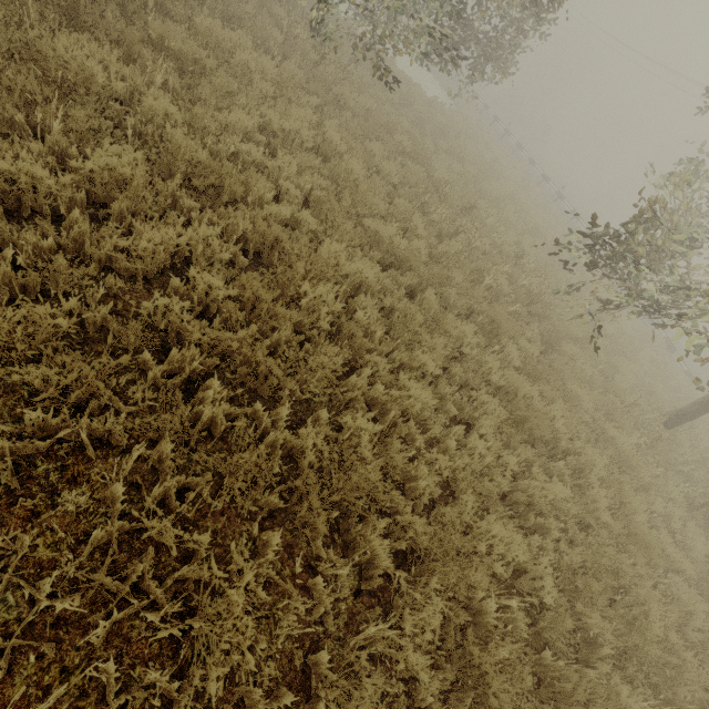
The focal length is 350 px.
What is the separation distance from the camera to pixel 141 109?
4613mm

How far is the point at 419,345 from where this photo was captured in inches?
196

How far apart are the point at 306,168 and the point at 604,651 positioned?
795 centimetres

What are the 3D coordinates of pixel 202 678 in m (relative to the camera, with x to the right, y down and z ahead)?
(-0.94, 2.00, 2.19)

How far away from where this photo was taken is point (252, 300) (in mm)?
3686

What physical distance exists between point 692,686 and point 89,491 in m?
6.77

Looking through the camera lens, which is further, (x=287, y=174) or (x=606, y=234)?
(x=606, y=234)

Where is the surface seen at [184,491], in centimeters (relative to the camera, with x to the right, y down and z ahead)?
(-133, 107, 278)

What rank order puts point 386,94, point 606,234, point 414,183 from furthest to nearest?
point 386,94
point 414,183
point 606,234

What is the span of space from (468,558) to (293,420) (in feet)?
7.53

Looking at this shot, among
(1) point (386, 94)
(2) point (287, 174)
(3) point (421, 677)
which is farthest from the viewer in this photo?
(1) point (386, 94)

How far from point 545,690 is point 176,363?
4.61 m

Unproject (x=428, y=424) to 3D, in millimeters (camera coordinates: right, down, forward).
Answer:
(1016, 970, 4887)

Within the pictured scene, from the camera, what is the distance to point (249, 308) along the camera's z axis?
379 cm

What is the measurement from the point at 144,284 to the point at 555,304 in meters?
11.2

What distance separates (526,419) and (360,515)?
3351 mm

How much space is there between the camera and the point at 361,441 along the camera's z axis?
354cm

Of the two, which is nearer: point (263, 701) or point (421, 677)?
point (263, 701)

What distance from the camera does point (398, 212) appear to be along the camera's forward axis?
7.16m

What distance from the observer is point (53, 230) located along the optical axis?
3277 mm

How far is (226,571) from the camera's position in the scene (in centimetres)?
265

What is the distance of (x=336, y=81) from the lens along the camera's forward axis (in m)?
9.99

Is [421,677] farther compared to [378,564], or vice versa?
[378,564]
